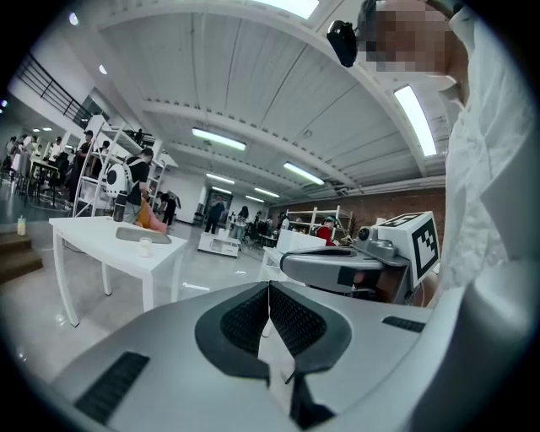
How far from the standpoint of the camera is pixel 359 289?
0.108 m

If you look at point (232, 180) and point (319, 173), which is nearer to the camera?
point (319, 173)

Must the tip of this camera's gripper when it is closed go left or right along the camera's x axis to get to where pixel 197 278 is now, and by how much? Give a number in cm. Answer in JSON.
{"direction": "left", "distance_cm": 111.4}

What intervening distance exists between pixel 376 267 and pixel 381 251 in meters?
0.023

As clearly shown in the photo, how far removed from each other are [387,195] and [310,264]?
3.833 metres

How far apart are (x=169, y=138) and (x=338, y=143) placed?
4838 millimetres

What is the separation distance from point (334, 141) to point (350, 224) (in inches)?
91.34

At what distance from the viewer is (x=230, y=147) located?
10.853 feet

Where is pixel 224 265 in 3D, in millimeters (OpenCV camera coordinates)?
(-960, 1046, 2564)

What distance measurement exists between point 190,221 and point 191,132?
3824 millimetres

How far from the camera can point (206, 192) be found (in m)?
5.287

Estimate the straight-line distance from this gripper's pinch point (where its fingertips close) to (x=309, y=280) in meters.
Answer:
0.040

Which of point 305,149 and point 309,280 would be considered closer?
point 309,280

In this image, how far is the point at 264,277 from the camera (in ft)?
4.684

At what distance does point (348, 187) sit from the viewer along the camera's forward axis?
3.427 metres

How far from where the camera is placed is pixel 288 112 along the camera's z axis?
5.880 feet

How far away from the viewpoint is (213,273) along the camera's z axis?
2.024 meters

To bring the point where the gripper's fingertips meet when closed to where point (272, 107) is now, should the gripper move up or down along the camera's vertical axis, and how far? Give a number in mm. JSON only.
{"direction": "up", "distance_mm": 1879}

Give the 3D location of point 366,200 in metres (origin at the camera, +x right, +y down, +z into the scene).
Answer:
(2.718, -0.461, 3.066)

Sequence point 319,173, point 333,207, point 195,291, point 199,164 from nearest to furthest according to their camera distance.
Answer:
point 195,291 → point 319,173 → point 333,207 → point 199,164

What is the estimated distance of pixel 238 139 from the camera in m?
2.889

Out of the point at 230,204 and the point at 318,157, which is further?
the point at 230,204

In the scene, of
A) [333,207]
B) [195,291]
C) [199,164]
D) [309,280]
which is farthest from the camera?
[199,164]

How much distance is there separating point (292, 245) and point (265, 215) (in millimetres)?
4879

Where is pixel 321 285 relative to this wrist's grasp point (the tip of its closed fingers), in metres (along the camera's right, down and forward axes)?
(0.046, 0.019, 0.010)

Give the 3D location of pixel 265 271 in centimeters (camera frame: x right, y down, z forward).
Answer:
(-5.0, 65.1, 145.2)

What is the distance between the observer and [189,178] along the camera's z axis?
17.055 ft
